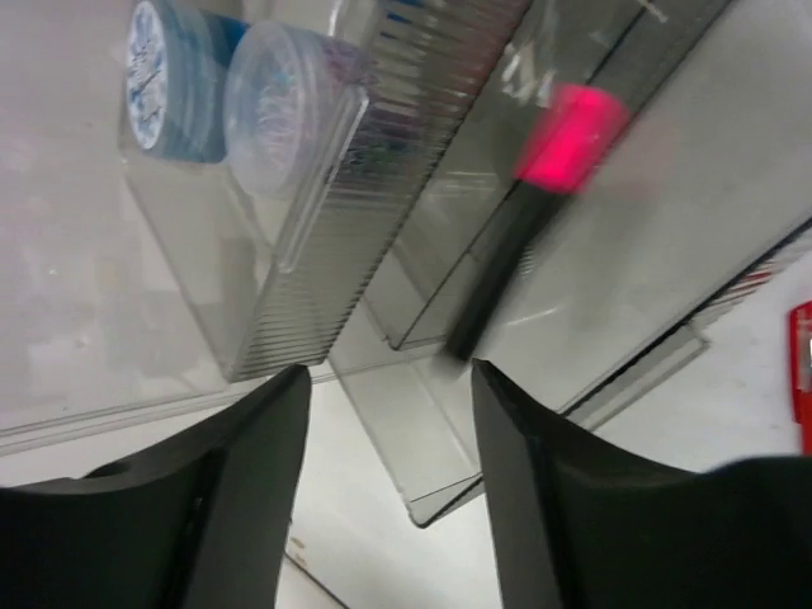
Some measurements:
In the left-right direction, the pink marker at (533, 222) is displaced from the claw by 5.4 centimeters to the right.
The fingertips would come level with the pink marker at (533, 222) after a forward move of 6.9 centimeters.
